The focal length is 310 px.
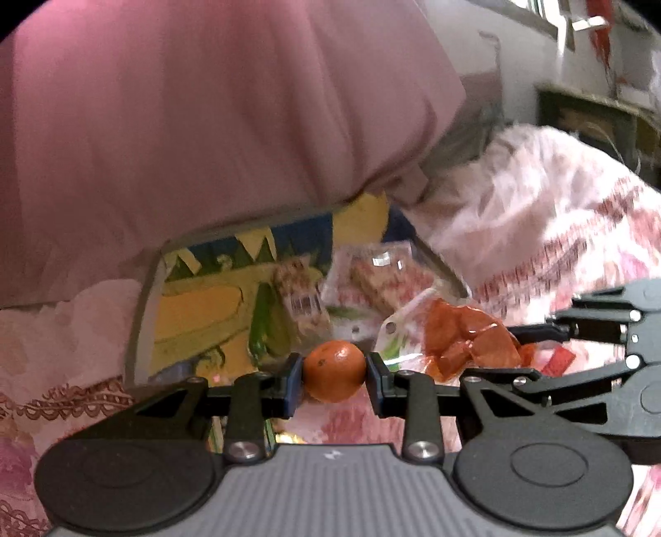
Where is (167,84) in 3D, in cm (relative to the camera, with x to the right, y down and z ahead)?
(-27.9, -33.8, 36.9)

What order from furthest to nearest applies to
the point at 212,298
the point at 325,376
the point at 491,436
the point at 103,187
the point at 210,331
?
the point at 103,187
the point at 212,298
the point at 210,331
the point at 325,376
the point at 491,436

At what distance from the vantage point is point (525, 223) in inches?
14.50

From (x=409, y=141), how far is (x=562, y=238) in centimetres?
29.4

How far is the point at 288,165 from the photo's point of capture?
46.7 cm

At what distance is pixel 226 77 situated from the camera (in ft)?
1.25

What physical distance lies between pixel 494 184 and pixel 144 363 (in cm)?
51.0

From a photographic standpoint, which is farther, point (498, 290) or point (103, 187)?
point (103, 187)

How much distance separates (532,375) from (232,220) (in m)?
0.46

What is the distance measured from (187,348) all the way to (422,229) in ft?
1.23

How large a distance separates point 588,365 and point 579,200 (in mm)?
352

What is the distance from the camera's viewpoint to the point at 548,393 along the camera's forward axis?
0.338 ft

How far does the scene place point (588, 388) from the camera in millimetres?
91

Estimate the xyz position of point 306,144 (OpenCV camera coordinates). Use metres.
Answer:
(-0.045, -0.223, 0.439)

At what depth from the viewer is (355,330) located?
29.6 centimetres

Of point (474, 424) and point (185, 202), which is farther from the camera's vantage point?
point (185, 202)

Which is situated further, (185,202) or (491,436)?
(185,202)

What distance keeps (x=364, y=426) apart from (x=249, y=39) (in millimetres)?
521

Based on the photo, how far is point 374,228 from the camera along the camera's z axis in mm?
430

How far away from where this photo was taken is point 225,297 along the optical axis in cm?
35.2

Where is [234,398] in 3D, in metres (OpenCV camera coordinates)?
(-0.030, 0.032, 0.083)

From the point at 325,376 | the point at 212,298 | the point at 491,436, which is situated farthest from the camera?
the point at 212,298

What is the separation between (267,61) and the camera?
0.36m
